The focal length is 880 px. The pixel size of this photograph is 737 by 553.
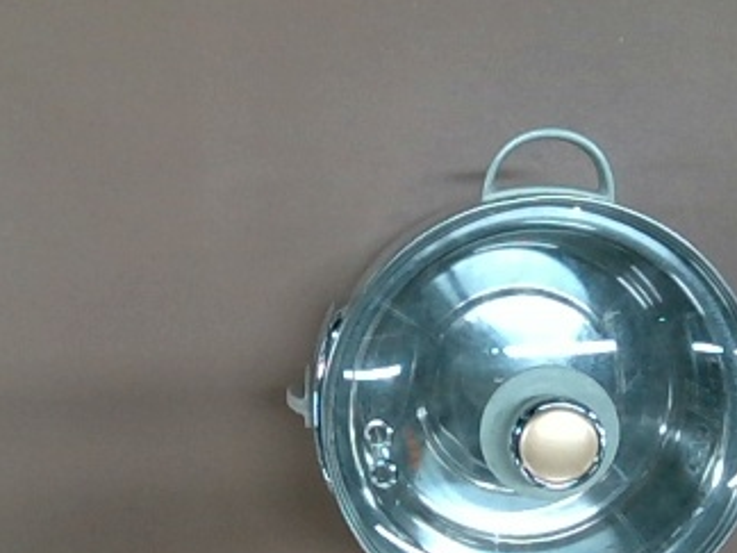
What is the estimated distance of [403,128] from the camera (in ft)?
1.953

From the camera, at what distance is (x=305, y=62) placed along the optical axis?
1.960 ft

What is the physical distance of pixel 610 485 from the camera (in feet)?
1.724

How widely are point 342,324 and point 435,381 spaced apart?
0.102 m

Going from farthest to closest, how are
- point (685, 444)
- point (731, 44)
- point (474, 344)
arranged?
point (731, 44) > point (474, 344) > point (685, 444)

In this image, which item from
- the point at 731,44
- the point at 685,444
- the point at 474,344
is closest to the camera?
the point at 685,444

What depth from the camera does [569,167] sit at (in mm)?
591

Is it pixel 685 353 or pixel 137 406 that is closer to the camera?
pixel 685 353

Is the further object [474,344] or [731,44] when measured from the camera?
[731,44]

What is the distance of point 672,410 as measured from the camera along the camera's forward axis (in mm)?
514

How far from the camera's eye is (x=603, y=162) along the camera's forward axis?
0.476 meters

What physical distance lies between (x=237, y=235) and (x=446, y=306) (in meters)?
0.158

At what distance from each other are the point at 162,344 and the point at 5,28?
234mm

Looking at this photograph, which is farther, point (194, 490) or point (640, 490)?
point (194, 490)

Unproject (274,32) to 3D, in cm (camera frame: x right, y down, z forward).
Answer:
(-6.2, -15.8, 59.8)

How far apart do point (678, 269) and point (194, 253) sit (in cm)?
31.4

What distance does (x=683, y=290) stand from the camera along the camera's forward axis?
1.577 feet

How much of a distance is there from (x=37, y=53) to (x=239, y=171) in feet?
0.512

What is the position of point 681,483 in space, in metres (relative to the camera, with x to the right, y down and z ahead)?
(0.180, 0.119, 0.493)

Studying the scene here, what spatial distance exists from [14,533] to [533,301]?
39.8cm

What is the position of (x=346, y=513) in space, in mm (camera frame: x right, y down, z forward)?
(-12, 132, 480)

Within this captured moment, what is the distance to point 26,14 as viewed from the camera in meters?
0.605

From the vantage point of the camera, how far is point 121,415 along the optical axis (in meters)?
0.609
